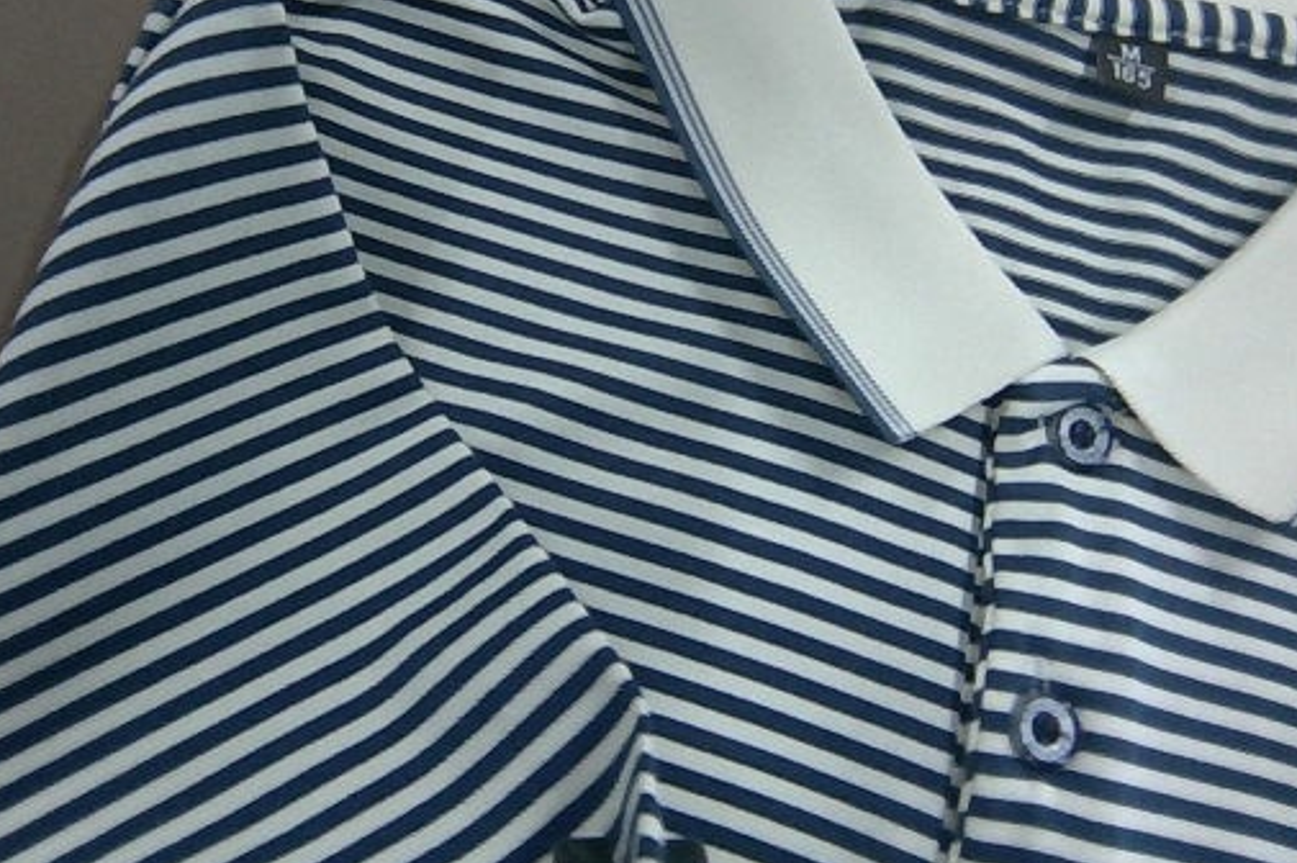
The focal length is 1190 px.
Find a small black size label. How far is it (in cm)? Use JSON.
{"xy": [1131, 70], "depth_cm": 23.6}
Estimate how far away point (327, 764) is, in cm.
18.0
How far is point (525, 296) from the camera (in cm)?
21.1
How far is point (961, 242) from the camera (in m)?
0.219
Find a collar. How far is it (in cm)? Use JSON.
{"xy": [1241, 373], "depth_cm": 21.3}
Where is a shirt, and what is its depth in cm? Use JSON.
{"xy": [748, 404], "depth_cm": 20.9}
